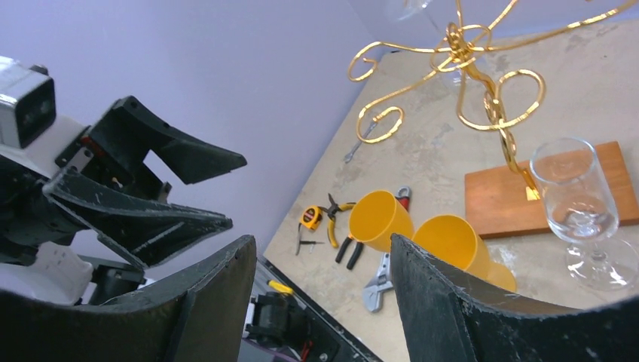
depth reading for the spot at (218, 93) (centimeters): 76.8
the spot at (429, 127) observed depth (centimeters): 72.9
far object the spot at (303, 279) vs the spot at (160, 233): spot at (303, 279)
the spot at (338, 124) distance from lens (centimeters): 98.2
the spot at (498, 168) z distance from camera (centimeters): 55.0
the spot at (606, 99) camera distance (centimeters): 51.0
